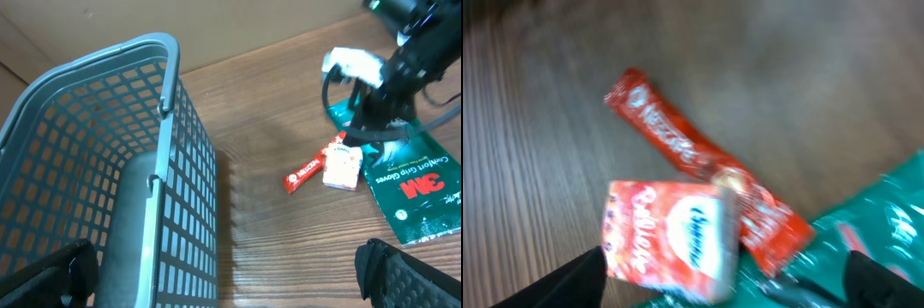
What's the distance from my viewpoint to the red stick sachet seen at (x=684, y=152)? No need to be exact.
0.16 m
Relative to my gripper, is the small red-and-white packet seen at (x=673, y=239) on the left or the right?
Left
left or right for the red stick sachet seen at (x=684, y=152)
Left
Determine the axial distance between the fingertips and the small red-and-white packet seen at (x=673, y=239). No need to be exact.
0.04 m
